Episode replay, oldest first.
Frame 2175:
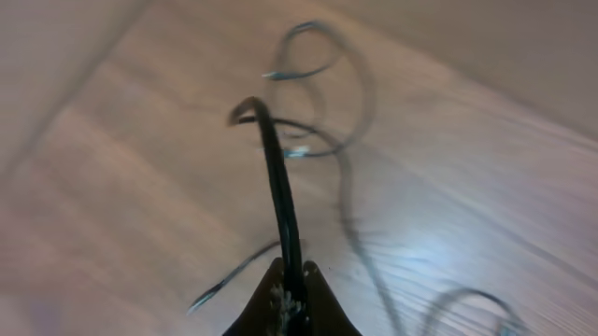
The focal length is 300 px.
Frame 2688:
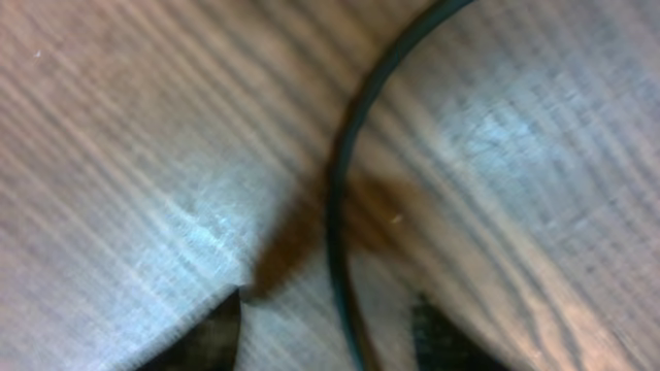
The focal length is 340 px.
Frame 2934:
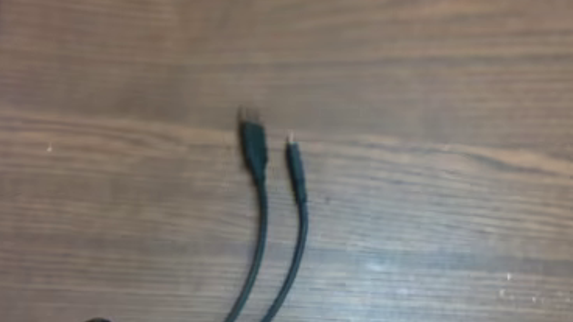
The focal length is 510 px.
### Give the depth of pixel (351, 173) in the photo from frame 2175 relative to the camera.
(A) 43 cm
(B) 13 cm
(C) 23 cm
A

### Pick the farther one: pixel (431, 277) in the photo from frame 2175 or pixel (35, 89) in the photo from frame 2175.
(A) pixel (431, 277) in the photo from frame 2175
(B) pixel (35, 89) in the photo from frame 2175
B

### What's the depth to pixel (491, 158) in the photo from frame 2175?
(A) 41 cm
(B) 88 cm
A

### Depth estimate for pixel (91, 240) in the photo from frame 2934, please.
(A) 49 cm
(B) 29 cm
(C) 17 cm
B

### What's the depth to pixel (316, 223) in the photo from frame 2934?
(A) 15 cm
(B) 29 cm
B

